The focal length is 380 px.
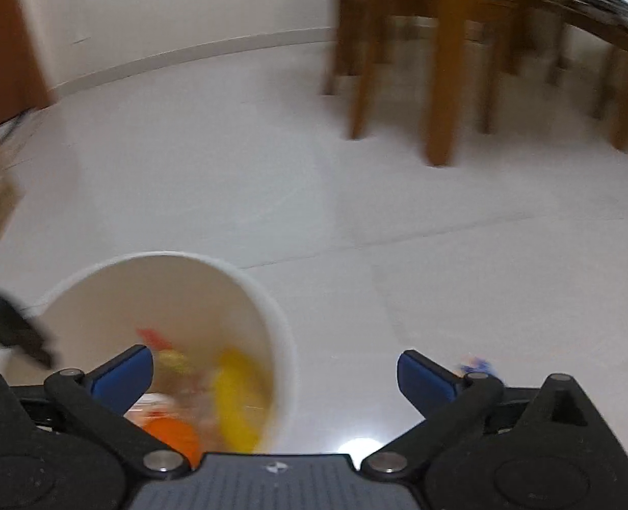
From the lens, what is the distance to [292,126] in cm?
103.6

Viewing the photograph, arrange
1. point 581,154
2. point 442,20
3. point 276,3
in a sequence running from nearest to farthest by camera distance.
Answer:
point 442,20, point 581,154, point 276,3

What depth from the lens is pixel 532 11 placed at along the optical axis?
1585 millimetres

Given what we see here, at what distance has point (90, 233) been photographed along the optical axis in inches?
29.85

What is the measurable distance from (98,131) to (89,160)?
0.768ft

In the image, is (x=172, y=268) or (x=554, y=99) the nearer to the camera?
(x=172, y=268)

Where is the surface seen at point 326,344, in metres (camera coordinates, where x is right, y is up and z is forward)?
(0.020, -0.132, 0.555)

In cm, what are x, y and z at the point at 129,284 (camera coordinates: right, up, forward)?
(-16.7, -2.6, 31.7)

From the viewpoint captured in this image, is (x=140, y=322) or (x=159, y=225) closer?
(x=140, y=322)

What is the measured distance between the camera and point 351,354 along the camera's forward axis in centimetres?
54.0

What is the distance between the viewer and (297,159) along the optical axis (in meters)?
0.911

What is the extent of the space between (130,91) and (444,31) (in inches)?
52.76

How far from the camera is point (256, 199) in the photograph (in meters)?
0.802

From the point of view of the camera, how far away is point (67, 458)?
47 mm

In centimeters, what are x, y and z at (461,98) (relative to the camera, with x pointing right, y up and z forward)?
(33.6, 35.0, 76.0)

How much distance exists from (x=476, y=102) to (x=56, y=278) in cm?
133.8

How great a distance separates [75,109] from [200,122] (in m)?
0.809

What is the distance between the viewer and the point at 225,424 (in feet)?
0.994

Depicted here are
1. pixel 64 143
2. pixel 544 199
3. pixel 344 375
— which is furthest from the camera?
pixel 64 143

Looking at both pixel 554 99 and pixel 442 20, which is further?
pixel 554 99

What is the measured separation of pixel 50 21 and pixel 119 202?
1.478 metres

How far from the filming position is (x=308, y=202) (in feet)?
2.578

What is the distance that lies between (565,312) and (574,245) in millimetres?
198
